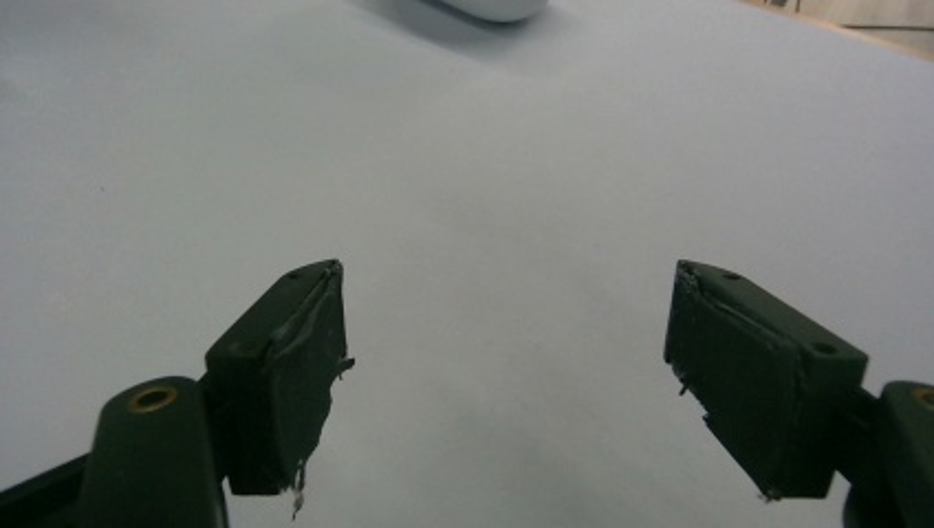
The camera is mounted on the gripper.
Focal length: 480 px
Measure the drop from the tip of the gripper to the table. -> The tips are 7 centimetres up.
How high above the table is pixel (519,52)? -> It's 0 centimetres up.
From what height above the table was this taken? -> The camera is at 16 centimetres.
